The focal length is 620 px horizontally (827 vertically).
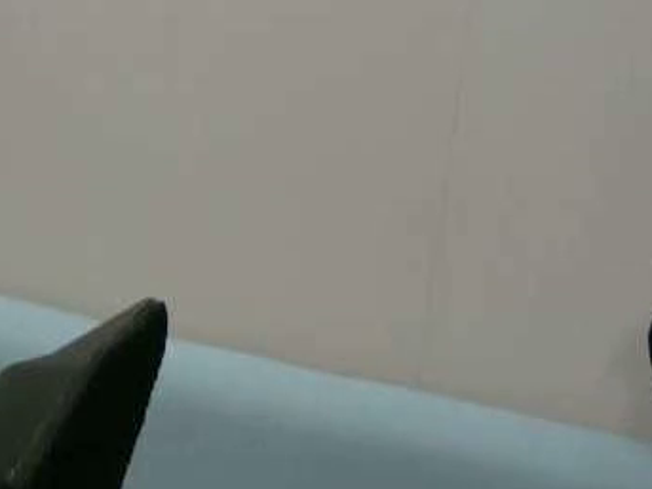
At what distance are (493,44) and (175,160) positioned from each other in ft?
1.270

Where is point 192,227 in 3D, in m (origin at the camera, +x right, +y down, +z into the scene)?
(-0.159, -0.013, 0.760)

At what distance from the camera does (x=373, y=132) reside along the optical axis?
0.744m

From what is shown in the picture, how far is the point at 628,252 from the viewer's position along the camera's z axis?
740 millimetres

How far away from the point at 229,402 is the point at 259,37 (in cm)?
32.1

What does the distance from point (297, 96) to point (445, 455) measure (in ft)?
1.179

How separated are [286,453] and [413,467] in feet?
0.488

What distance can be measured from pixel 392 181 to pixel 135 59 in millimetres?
319

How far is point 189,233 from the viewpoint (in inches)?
29.92

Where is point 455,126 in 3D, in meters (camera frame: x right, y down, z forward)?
(0.154, -0.103, 0.741)

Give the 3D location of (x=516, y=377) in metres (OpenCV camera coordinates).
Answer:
(0.238, 0.125, 0.754)

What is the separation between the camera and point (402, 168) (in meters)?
0.745

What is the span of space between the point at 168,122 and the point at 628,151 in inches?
21.55

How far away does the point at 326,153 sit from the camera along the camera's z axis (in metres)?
0.748

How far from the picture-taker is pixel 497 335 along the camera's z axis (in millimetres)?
758

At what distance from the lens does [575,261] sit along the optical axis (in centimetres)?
74.6

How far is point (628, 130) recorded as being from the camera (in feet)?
2.395

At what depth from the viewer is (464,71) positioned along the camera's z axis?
0.735m
